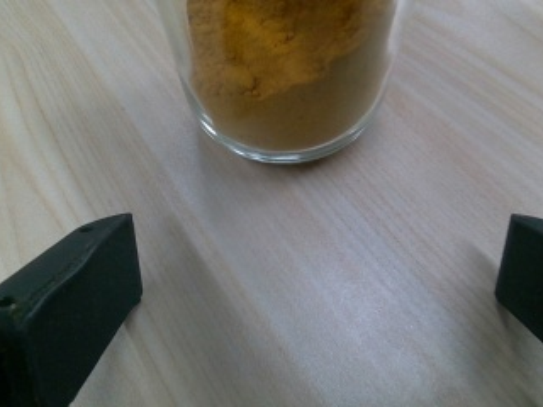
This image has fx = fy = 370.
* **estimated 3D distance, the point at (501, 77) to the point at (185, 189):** 14.7 centimetres
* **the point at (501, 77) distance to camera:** 16.1 centimetres
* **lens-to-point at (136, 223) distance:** 14.2 centimetres
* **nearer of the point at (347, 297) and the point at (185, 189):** The point at (347, 297)
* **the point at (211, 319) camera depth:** 12.3 centimetres
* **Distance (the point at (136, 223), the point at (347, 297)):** 8.2 centimetres
